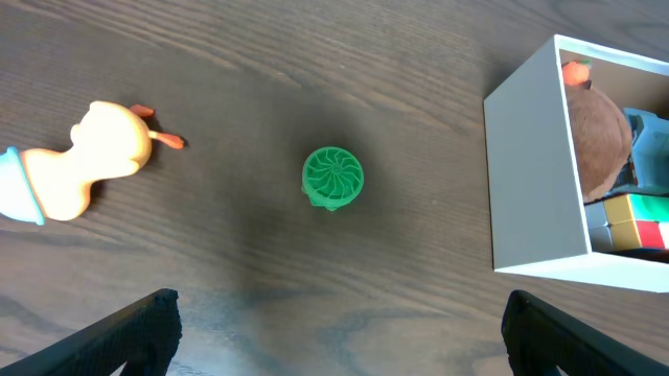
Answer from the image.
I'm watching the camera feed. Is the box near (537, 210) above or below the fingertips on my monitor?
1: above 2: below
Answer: 1
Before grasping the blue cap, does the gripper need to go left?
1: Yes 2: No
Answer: 1
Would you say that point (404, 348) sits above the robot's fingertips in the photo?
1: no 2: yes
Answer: 1
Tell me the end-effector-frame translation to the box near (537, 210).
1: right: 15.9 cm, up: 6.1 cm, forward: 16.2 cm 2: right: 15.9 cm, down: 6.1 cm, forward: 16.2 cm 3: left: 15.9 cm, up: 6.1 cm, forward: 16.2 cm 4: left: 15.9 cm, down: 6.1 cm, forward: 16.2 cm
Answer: 2
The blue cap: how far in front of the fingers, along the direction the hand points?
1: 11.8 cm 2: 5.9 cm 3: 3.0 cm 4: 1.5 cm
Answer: 1
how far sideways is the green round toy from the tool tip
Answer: Left: 0.3 cm
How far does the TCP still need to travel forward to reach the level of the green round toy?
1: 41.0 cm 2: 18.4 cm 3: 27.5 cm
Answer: 2
